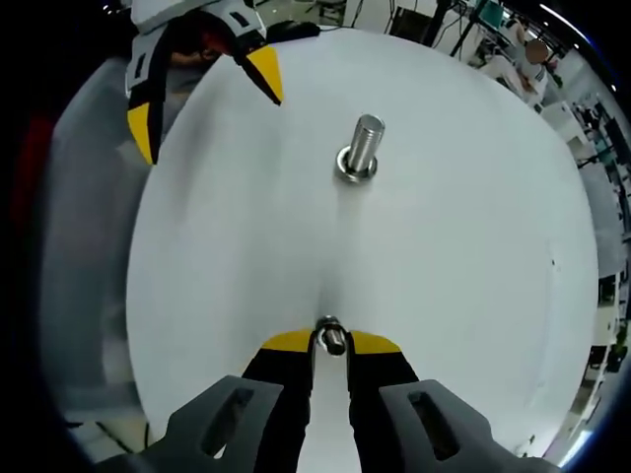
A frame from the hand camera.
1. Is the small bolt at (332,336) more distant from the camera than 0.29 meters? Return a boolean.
False
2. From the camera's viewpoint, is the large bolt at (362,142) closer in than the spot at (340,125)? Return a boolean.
True
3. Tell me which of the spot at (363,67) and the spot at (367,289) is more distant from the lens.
I think the spot at (363,67).
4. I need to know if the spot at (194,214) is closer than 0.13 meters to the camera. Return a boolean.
False
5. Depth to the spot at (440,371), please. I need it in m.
Around 0.147 meters.
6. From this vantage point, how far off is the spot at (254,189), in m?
Close to 0.175 meters.
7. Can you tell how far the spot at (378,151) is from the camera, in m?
Looks like 0.189 meters.
